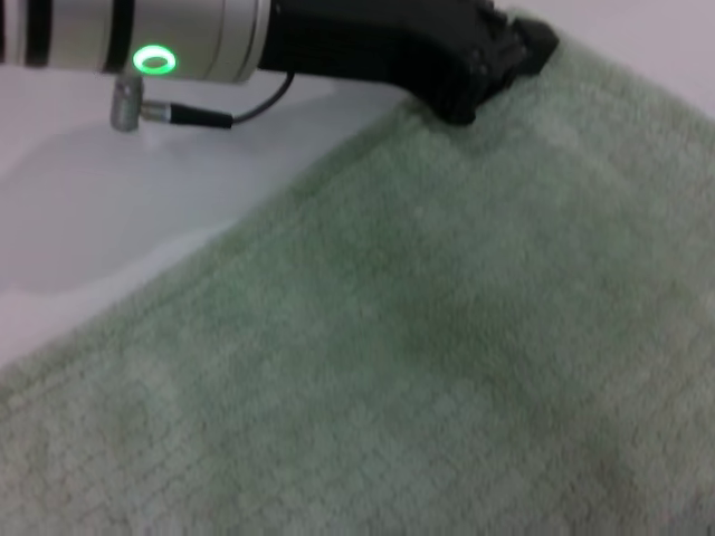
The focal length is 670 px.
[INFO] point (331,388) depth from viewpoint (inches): 9.8
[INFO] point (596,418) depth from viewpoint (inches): 9.2
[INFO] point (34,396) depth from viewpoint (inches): 10.2
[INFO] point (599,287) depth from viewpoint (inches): 10.1
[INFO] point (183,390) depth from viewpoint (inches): 10.0
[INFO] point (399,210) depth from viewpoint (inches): 11.2
